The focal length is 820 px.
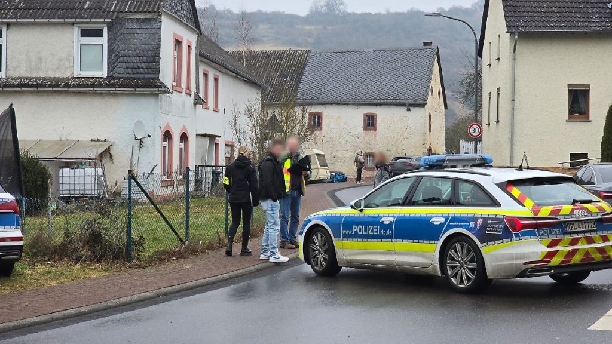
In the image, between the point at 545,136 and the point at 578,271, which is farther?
the point at 545,136

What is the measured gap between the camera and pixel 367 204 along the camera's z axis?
11109 mm

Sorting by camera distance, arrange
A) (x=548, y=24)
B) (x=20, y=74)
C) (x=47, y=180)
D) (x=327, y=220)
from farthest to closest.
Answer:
(x=548, y=24), (x=20, y=74), (x=47, y=180), (x=327, y=220)

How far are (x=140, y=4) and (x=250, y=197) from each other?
16048 mm

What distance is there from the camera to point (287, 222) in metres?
15.3

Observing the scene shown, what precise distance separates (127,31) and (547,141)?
1750cm

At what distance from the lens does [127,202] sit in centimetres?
1263

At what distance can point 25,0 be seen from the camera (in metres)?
28.4

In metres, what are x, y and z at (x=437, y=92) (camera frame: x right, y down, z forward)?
(10.25, -6.16, 63.91)

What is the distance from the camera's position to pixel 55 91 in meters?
27.5

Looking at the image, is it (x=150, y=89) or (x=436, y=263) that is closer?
(x=436, y=263)

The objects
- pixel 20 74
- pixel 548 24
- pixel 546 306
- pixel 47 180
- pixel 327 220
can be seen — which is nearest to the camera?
pixel 546 306

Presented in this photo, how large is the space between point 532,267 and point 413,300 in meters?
1.37

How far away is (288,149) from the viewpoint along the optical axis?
15023 millimetres

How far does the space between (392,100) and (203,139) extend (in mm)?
25605

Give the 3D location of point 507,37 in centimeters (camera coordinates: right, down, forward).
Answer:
(843, -563, 3444)

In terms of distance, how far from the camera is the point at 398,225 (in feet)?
34.1

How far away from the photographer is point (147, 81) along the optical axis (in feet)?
88.4

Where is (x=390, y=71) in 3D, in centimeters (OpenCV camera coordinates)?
(626, -746, 6081)

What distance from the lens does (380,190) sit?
36.3 ft

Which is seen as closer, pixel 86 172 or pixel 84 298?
pixel 84 298

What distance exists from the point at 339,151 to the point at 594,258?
49725 millimetres

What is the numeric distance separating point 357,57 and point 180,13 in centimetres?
3468
